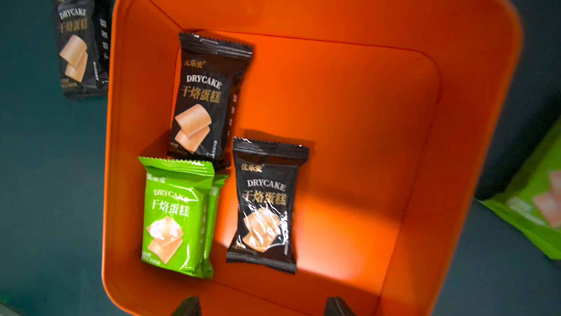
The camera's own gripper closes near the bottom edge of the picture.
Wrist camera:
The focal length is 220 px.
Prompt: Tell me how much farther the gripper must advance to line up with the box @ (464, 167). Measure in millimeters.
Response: 30 mm.

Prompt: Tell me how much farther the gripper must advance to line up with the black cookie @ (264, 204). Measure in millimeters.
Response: 73 mm.

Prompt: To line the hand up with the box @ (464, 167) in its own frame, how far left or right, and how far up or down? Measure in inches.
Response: 3.7 in right / 2.1 in up.

